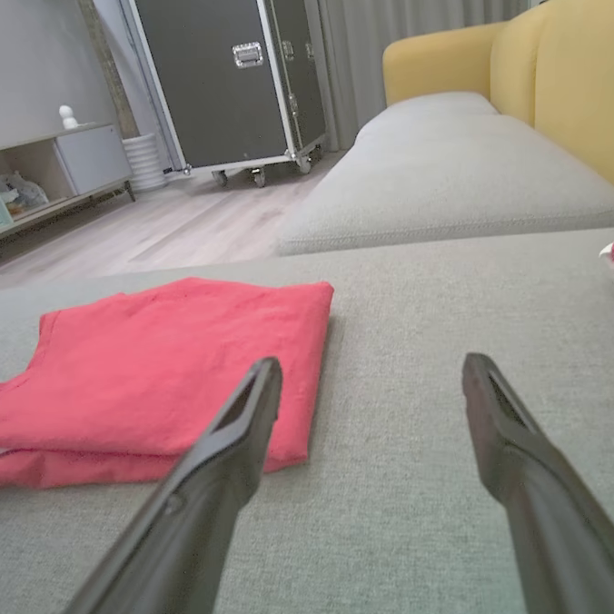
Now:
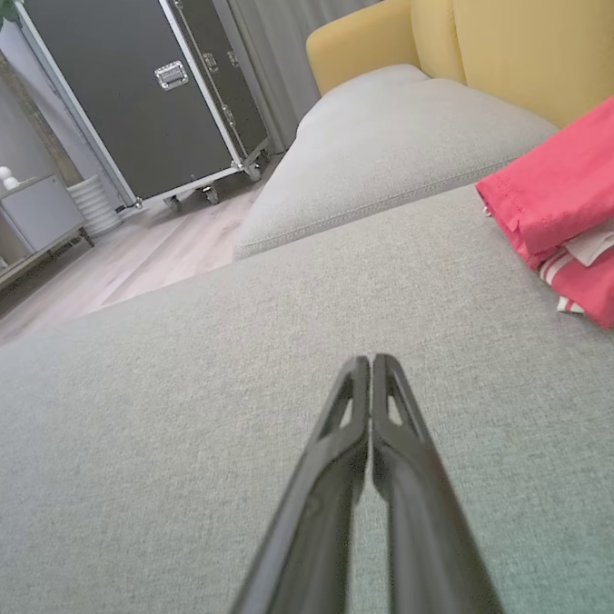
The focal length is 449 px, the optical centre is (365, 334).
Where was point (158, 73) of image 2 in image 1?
[235, 50]
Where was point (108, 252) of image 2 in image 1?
[147, 210]
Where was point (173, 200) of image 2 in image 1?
[220, 174]
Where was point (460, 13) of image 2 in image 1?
[543, 57]
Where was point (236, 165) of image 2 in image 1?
[289, 154]
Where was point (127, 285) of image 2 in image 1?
[159, 247]
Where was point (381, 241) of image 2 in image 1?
[431, 274]
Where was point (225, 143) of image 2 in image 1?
[284, 131]
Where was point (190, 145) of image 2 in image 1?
[250, 125]
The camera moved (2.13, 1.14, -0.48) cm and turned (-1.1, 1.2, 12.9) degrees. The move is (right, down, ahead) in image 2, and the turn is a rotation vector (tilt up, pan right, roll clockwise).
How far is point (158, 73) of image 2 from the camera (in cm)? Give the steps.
Match in image 1: (235, 50)
Lens distortion: small
Without the rotation = (235, 50) rotated by (1.1, -1.2, -12.9) degrees = (161, 74)
Parallax in x = 161 - 158 = 3 px, too small to triangulate
Depth ≈ 230.3 cm
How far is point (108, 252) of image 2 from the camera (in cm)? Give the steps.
Match in image 1: (147, 210)
Lens distortion: small
Without the rotation = (147, 210) rotated by (1.1, -1.2, -12.9) degrees = (111, 253)
Parallax in x = 111 - 108 = 3 px, too small to triangulate
Depth ≈ 258.3 cm
